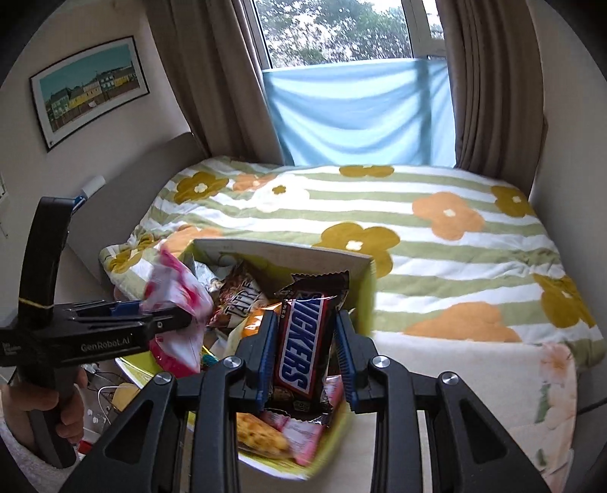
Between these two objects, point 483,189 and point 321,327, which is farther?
point 483,189

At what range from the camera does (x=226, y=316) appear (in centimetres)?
31.1

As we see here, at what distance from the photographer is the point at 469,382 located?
0.232 meters

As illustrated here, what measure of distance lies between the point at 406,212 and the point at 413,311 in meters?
0.420

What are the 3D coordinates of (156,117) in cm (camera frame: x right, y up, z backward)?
(-93.1, 89.8, -104.6)

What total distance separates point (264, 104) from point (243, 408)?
1431 mm

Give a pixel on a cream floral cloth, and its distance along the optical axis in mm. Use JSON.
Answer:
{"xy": [474, 372], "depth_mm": 239}

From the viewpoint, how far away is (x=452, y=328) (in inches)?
16.73

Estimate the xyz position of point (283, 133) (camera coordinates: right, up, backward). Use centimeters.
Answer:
(-13.3, 82.5, -135.8)

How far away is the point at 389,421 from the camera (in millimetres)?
50

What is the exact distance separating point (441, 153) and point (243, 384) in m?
1.502

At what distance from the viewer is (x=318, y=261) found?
31.0 cm

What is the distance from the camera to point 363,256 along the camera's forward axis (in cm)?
27.5

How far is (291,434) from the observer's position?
187mm

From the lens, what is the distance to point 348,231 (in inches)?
30.60

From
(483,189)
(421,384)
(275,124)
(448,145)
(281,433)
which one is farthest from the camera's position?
(275,124)

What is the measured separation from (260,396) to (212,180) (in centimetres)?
132.1

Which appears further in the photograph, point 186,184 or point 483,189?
point 186,184
